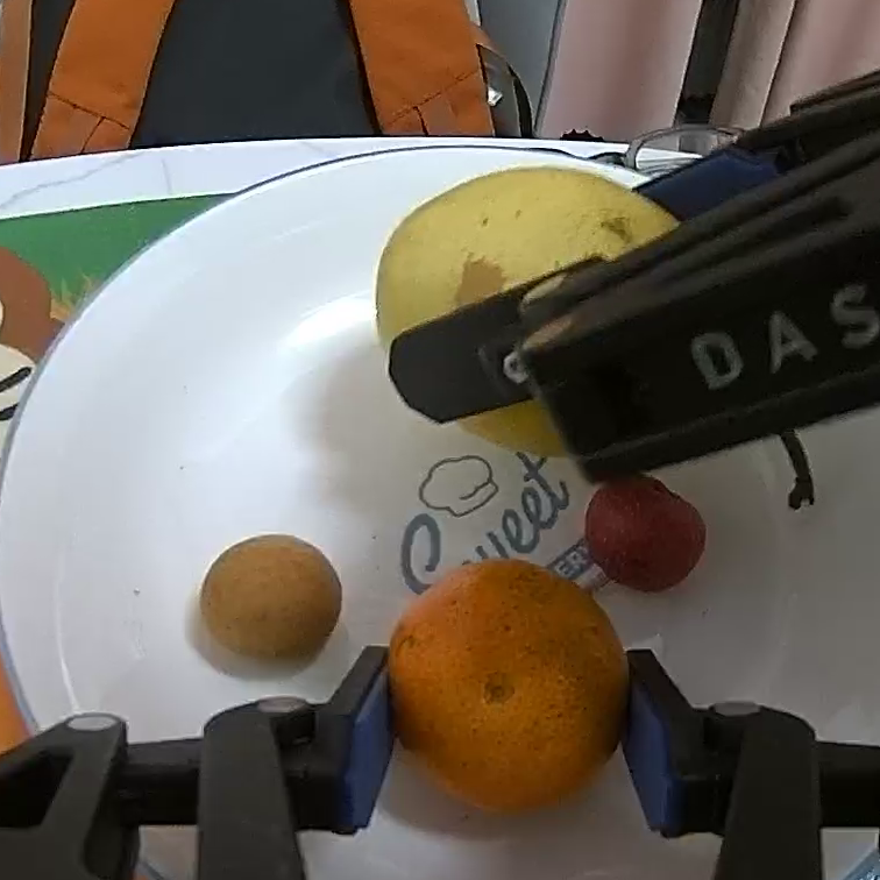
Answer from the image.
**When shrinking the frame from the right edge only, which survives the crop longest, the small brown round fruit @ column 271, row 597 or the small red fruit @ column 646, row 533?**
The small brown round fruit

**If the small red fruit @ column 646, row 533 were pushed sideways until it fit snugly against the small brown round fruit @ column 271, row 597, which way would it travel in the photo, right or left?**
Left

